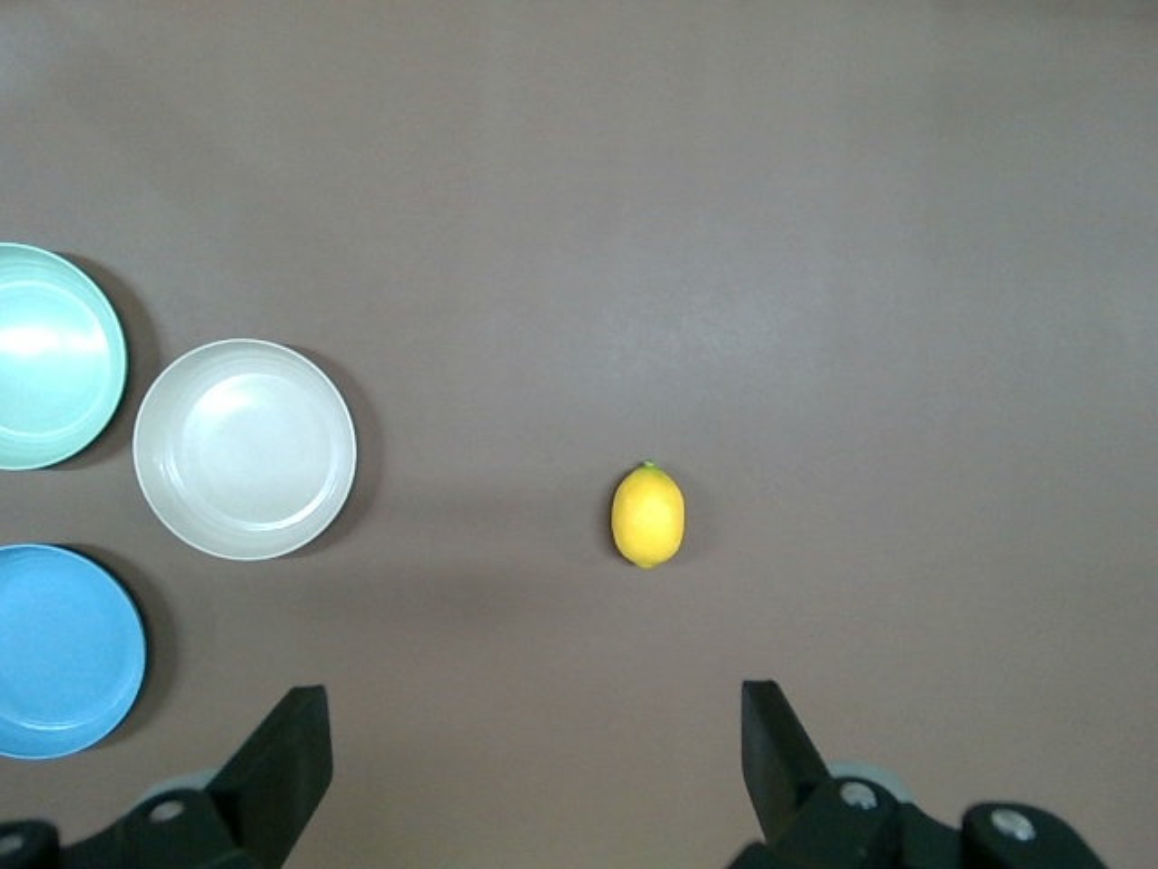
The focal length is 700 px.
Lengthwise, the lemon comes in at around 91 mm.
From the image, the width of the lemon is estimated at 60 mm.
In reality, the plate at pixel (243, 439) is 193 mm wide.
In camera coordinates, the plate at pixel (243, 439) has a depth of 632 mm.
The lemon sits 594 mm from the camera.
